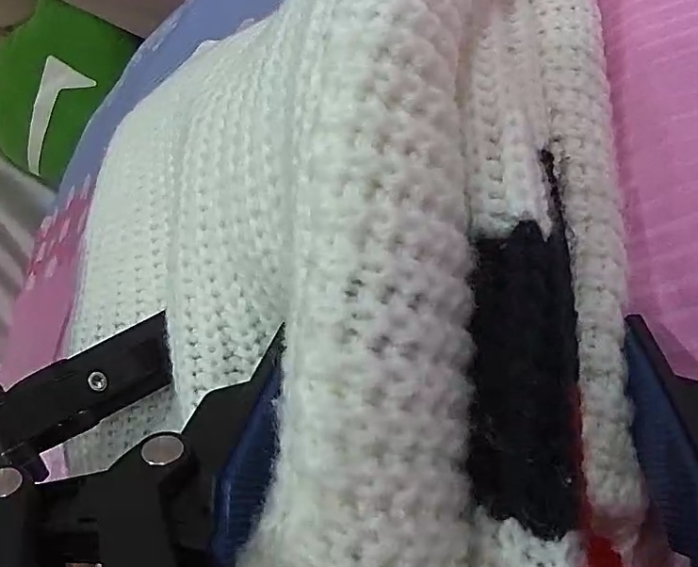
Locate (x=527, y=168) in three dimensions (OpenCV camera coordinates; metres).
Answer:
(0.032, -0.020, 0.100)

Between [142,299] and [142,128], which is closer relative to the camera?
[142,299]

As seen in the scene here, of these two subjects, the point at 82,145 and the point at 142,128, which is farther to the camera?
the point at 82,145

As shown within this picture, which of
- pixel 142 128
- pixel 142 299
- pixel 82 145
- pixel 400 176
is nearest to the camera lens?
pixel 400 176

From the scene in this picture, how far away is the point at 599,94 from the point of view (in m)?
0.12

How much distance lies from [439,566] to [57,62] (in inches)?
38.01

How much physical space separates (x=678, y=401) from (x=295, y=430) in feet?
0.20

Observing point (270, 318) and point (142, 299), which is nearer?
point (270, 318)

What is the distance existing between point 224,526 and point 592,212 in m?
0.09

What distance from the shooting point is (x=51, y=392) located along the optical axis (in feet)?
0.44

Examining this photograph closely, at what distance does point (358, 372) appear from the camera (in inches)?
3.33

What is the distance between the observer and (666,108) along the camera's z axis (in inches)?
4.86

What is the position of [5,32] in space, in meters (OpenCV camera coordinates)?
(-0.645, -0.407, 0.852)

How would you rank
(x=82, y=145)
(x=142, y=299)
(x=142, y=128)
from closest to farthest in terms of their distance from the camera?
(x=142, y=299) < (x=142, y=128) < (x=82, y=145)

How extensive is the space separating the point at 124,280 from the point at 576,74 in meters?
0.15

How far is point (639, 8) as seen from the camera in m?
0.14

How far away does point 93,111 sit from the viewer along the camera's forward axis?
86.2 centimetres

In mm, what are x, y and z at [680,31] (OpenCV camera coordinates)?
(87, -65, 126)

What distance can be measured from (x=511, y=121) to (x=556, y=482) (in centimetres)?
6.5

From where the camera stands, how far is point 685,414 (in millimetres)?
78

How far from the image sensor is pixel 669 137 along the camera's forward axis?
12.1 centimetres

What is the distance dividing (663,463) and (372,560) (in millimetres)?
47

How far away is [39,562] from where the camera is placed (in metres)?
0.07
